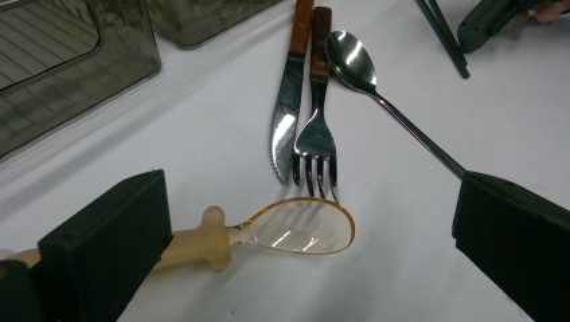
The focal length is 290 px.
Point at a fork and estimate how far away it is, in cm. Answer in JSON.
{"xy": [315, 148], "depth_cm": 16.2}
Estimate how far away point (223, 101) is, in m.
0.184
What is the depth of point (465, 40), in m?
0.235
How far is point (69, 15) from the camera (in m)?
0.225
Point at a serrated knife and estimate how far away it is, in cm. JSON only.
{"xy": [285, 113], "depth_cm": 17.6}
